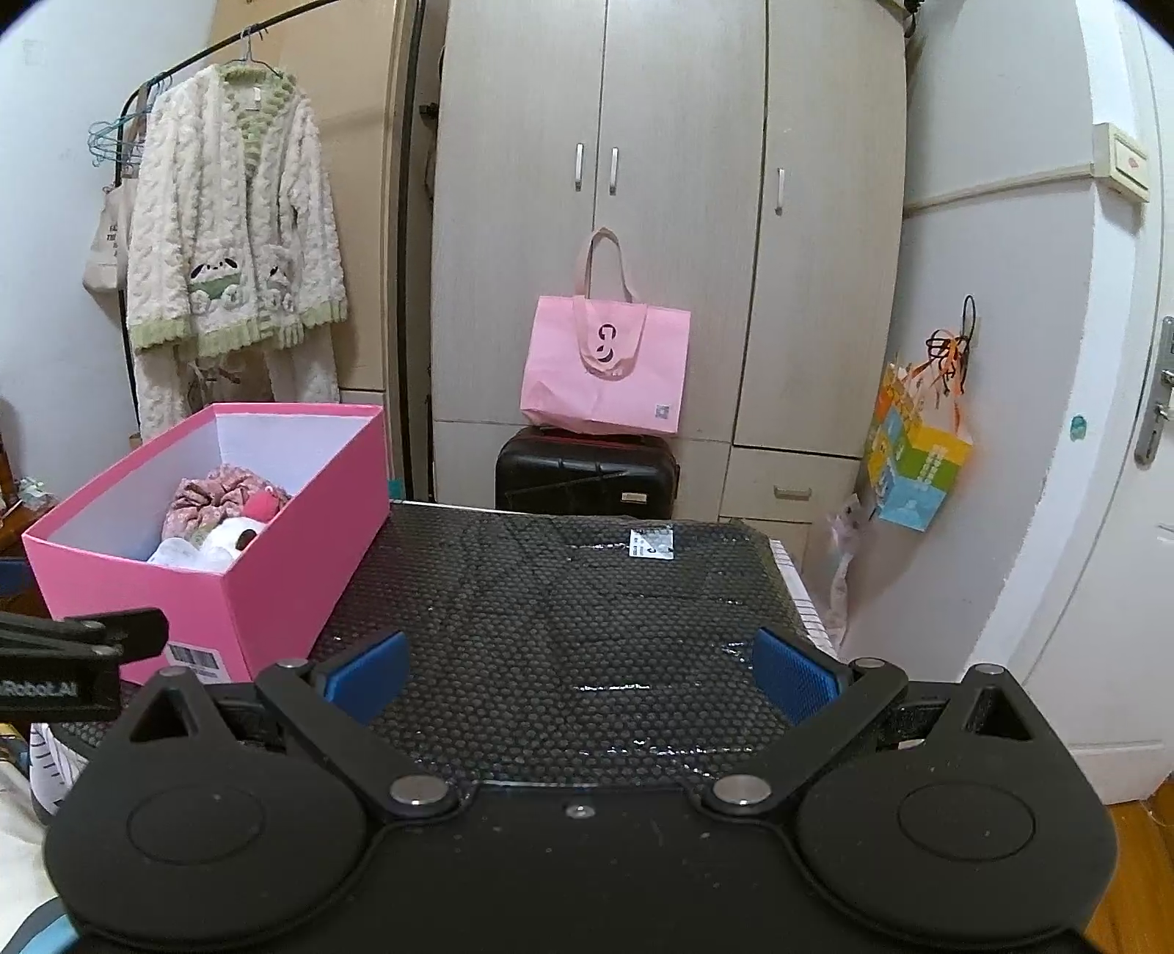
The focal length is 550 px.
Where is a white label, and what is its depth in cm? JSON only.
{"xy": [651, 545], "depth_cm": 49.9}
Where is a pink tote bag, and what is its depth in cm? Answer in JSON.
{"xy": [606, 368], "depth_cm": 104.7}
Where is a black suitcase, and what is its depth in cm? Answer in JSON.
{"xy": [588, 474], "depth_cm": 103.7}
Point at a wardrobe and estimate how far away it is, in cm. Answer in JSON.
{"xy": [661, 221], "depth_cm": 101.7}
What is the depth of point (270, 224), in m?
0.930
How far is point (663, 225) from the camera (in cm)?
102.1
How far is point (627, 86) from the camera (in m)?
0.886
